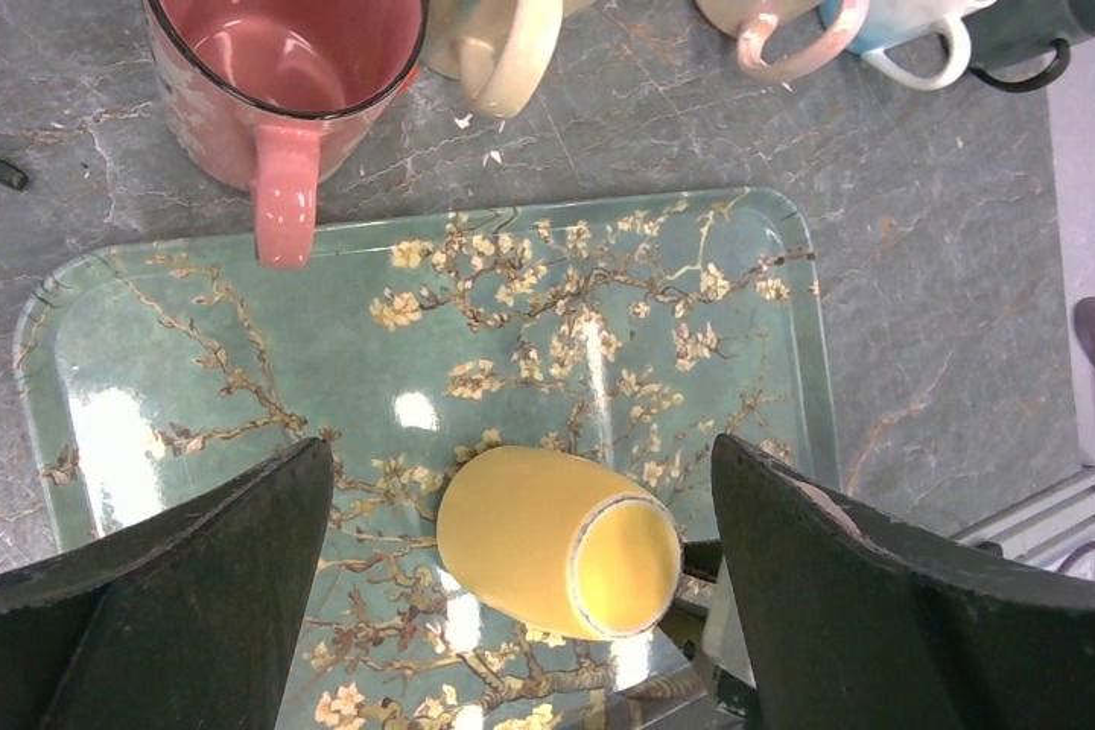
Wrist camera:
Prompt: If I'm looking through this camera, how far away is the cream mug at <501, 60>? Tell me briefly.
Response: Around 238 mm.

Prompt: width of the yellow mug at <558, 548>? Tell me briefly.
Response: Maybe 72 mm.

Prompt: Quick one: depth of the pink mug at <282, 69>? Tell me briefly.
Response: I'd estimate 303 mm.

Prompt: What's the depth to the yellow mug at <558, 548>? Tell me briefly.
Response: That's 254 mm.

